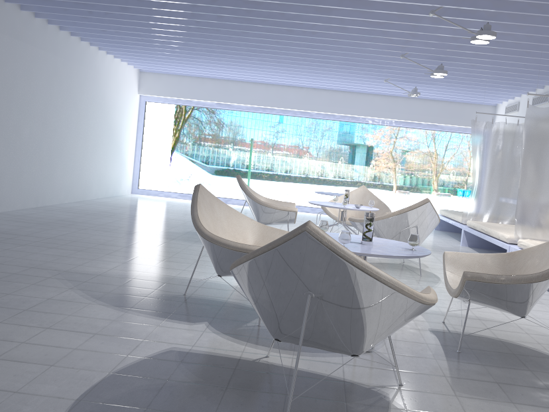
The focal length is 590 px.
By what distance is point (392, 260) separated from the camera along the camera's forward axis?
650 cm

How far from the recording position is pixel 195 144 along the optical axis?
13.5 m

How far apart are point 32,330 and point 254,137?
35.0 feet

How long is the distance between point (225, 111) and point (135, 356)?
1105 centimetres

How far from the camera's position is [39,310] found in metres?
3.33

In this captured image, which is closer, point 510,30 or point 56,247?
point 56,247

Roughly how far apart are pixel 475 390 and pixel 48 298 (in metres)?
2.46

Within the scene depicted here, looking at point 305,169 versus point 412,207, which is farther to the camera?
point 305,169

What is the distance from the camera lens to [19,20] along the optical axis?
7183mm

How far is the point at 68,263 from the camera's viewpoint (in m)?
4.67

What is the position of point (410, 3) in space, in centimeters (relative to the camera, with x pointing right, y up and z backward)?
(119, 178, -510)

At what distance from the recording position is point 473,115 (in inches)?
441

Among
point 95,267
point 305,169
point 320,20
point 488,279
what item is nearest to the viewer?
point 488,279

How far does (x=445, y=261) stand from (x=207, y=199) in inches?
64.7

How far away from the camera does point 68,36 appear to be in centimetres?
851

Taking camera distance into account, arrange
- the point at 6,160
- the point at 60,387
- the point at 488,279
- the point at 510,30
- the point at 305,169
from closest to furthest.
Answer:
1. the point at 60,387
2. the point at 488,279
3. the point at 510,30
4. the point at 6,160
5. the point at 305,169

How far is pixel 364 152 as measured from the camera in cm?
1320

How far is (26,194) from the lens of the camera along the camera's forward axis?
7.84 meters

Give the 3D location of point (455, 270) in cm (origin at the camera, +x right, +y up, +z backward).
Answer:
(120, -42, -386)

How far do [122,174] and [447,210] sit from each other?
6.14m

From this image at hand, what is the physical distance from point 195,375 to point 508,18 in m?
4.47

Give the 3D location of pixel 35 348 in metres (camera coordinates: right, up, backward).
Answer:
(-1.09, -0.65, -2.72)
